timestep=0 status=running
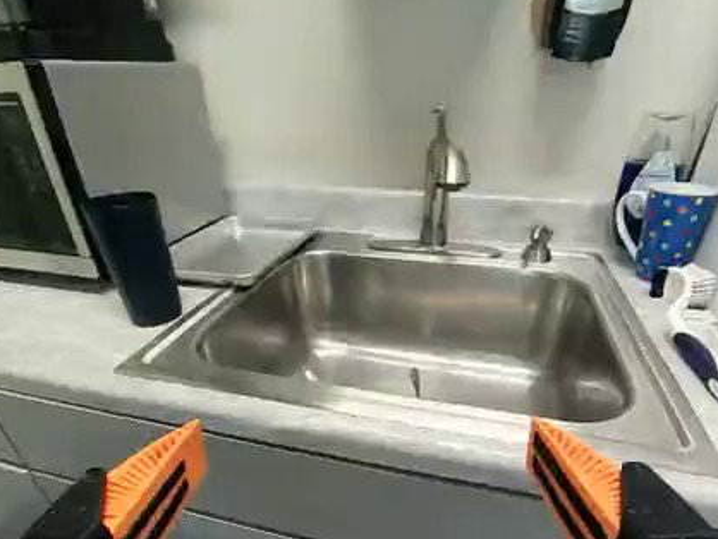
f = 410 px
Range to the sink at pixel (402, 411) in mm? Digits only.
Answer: 394
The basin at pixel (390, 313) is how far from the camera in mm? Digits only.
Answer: 839
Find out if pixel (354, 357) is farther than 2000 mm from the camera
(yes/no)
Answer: No
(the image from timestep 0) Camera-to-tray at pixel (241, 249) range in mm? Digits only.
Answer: 822
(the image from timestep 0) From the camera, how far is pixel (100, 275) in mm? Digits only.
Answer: 656
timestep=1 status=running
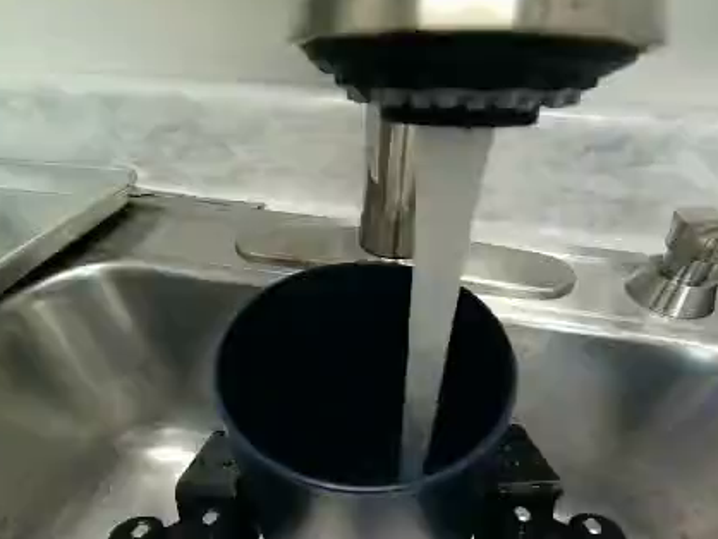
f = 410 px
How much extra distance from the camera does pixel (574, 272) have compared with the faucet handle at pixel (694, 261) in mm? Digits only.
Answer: 59
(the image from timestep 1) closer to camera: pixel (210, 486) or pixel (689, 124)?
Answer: pixel (210, 486)
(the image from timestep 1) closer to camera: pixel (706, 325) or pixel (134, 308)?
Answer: pixel (706, 325)
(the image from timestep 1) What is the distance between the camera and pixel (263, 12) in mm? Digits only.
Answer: 367
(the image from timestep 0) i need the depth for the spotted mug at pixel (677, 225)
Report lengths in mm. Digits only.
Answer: 619
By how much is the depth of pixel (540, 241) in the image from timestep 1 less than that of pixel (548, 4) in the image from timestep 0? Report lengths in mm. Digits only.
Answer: 366
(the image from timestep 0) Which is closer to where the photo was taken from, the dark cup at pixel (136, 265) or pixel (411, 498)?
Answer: pixel (411, 498)
